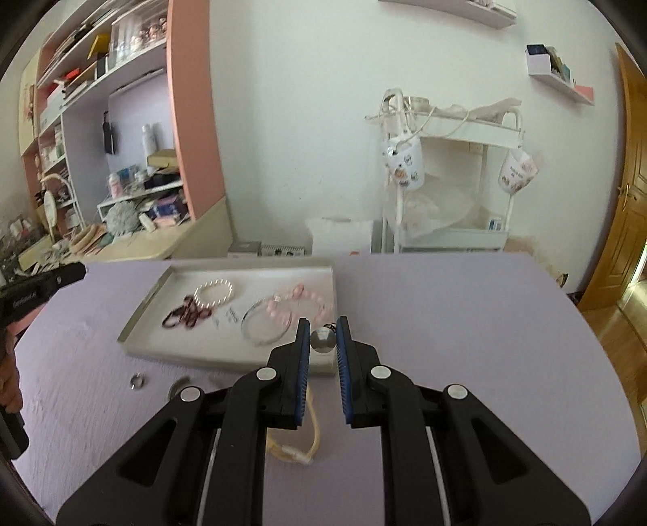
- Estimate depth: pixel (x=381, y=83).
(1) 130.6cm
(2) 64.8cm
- (2)
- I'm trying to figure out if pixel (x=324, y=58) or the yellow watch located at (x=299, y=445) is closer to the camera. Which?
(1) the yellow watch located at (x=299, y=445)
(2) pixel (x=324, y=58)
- (1)
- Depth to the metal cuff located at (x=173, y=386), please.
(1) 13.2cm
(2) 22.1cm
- (2)
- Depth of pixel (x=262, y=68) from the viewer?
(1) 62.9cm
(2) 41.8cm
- (1)
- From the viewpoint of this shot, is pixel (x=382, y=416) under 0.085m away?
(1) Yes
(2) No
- (1)
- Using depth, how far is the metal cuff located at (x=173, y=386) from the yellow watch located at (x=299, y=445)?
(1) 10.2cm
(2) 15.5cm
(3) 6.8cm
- (2)
